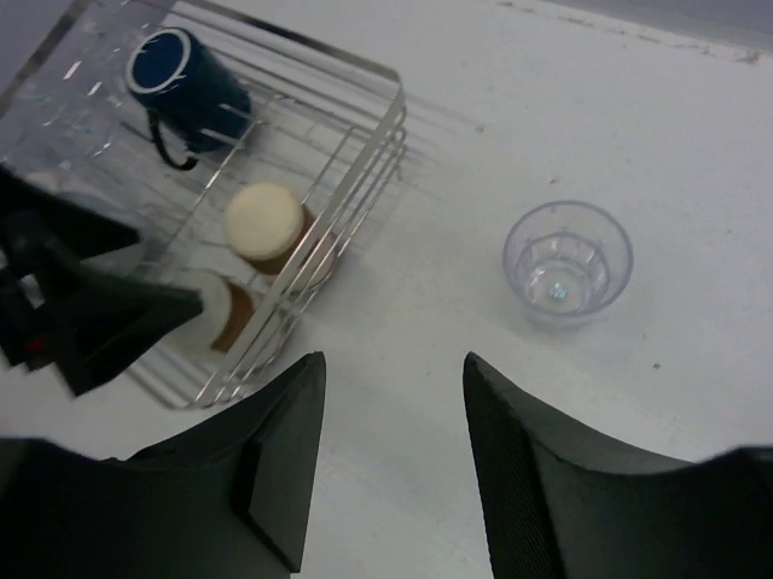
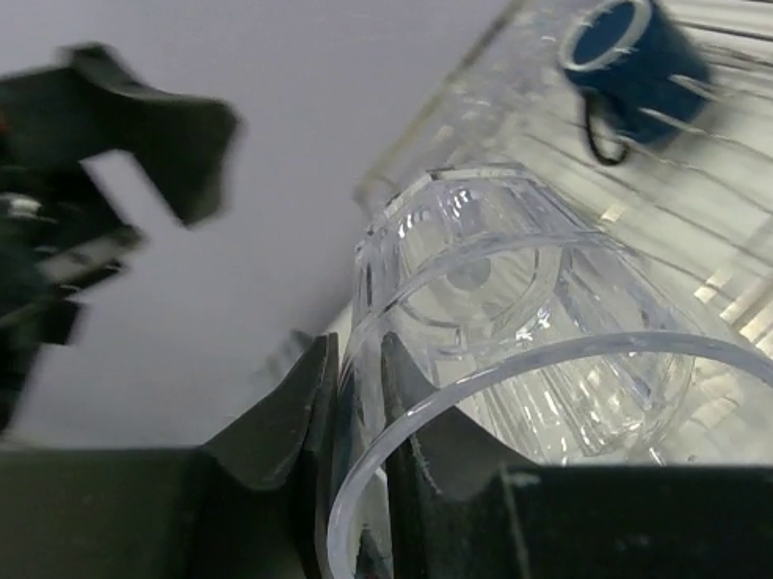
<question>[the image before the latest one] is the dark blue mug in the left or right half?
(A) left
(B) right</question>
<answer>A</answer>
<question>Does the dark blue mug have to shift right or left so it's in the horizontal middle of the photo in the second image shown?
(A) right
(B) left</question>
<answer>B</answer>
